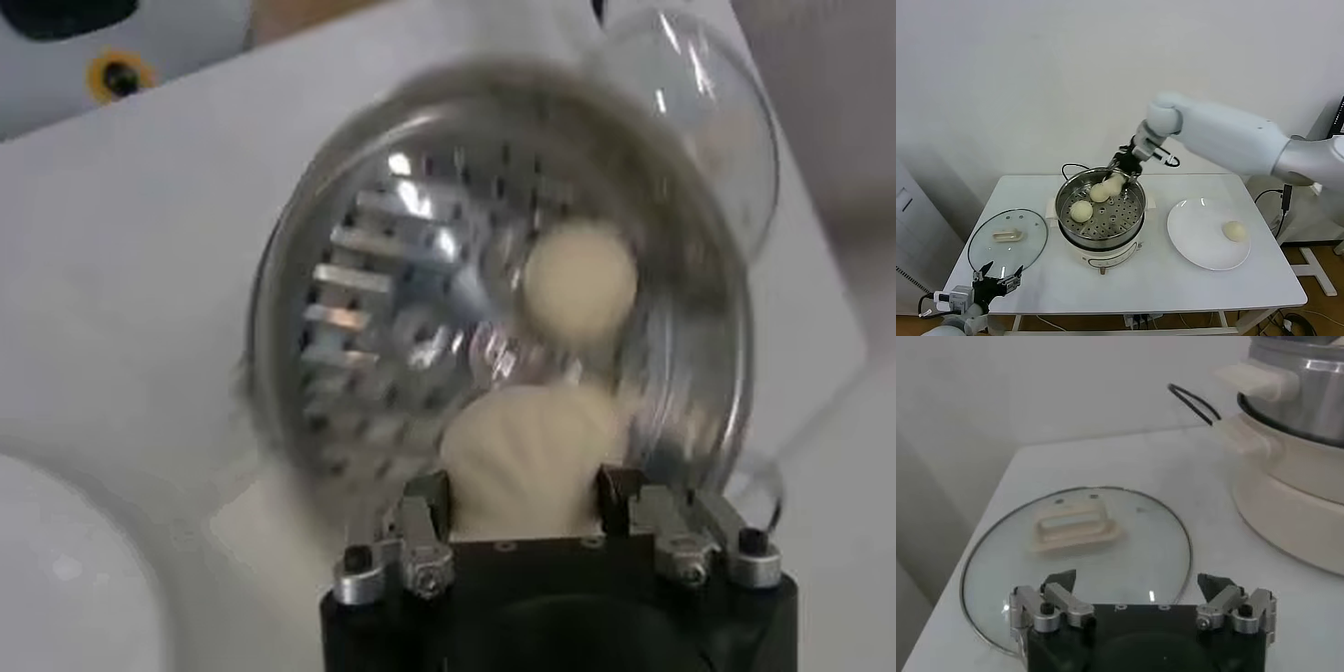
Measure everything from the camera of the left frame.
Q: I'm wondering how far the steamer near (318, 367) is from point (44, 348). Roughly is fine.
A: 22 centimetres.
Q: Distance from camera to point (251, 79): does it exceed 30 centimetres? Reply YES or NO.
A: YES.
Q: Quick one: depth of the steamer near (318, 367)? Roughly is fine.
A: 34 centimetres.
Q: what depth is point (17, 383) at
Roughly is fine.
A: 42 centimetres.
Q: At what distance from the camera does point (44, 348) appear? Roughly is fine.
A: 42 centimetres.
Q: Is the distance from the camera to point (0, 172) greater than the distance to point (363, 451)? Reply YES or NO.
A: YES.
